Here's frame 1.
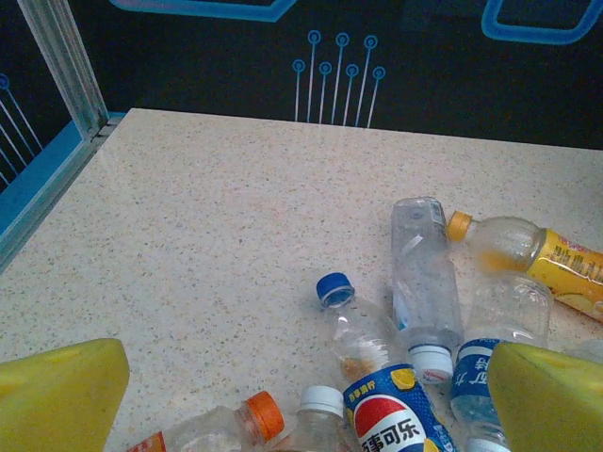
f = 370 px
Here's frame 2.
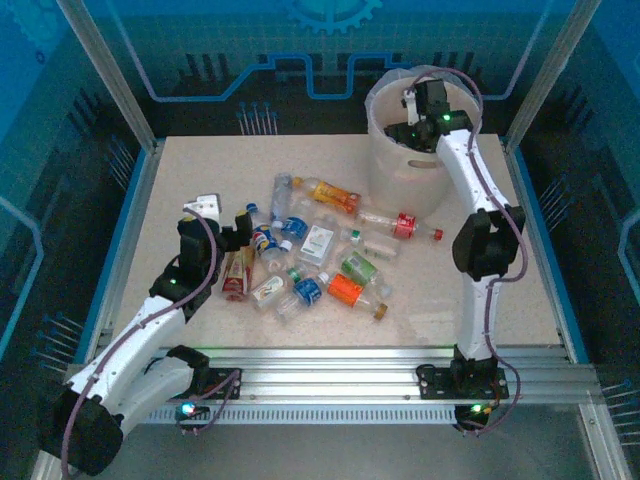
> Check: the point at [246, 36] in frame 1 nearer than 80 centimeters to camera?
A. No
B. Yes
B
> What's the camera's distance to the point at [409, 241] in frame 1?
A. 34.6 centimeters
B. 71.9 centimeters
A
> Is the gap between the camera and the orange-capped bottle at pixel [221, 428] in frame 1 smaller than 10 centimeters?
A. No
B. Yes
A
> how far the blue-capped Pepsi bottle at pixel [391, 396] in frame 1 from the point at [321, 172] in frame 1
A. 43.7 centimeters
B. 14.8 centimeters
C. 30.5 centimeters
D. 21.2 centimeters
C
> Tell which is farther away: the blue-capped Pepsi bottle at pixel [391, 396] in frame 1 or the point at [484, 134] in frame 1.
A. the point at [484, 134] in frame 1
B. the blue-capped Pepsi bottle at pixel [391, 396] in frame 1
A
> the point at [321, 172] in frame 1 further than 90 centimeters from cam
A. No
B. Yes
A
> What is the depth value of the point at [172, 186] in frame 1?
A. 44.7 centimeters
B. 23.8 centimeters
A
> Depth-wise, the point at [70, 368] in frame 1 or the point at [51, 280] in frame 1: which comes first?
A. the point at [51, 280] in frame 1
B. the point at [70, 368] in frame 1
B
